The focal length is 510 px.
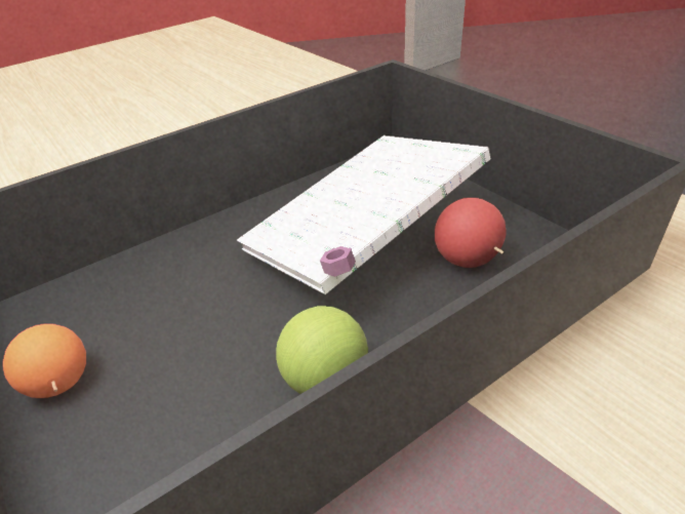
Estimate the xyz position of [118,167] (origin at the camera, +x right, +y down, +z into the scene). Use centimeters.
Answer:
(-24.4, -9.7, 54.6)

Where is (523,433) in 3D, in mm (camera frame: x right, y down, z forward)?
(139, 136, 394)

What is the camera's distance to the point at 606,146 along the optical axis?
50.4 centimetres

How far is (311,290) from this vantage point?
20.66 inches

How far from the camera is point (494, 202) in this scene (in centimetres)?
63.2

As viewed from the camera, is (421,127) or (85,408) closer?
(85,408)

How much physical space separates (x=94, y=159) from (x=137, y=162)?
44mm

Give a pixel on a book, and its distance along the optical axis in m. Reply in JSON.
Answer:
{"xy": [361, 205], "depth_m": 0.522}

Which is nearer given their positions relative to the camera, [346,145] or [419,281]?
[419,281]

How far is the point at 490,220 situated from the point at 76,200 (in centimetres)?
43.0

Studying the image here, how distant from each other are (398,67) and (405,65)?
1.1 cm

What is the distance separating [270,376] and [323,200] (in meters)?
0.21

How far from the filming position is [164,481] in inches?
9.76

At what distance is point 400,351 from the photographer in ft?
1.02

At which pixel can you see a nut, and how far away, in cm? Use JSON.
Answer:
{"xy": [338, 264], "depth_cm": 42.6}

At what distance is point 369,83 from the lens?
69.8cm

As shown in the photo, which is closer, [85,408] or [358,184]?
[85,408]

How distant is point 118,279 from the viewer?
556 millimetres

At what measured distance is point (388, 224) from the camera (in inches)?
18.73
